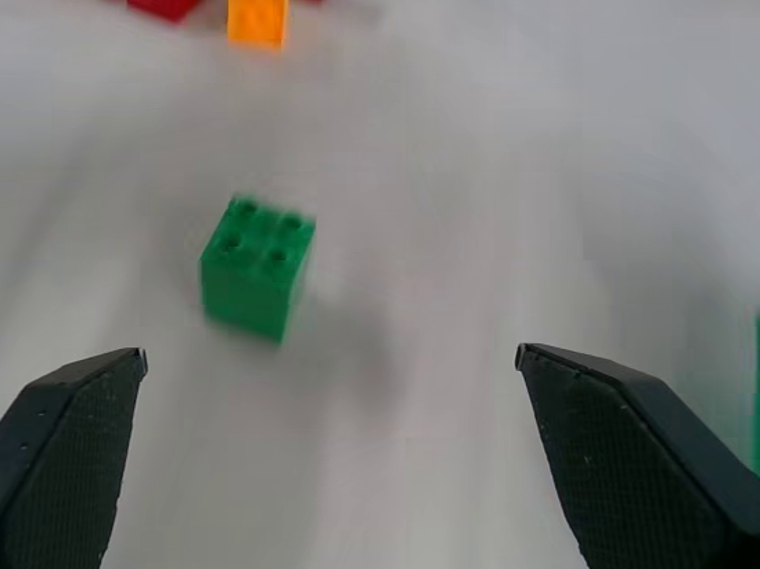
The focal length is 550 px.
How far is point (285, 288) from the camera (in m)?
0.167
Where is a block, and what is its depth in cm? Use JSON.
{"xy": [258, 267], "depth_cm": 17.0}
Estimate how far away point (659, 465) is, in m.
0.065
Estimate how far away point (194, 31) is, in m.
0.296
